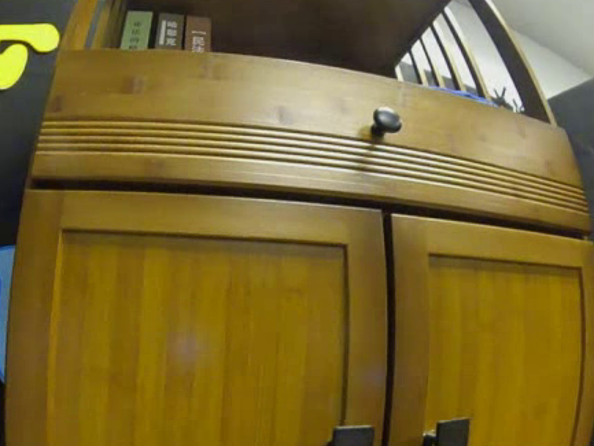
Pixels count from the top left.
- depth of pixel 515,244
- approximately 394 mm
- Find the depth of pixel 476,140.
- approximately 426 mm
- What's the z-distance of pixel 508,324 from the camera?
- approximately 369 mm
- Can you tell how far pixel 550,313 is from the camera?
- approximately 389 mm
- Along the viewing direction, how far away is pixel 155,317?
- approximately 286 mm
- Check whether the distance from the camera to pixel 141,386 is below 100 mm.
- no
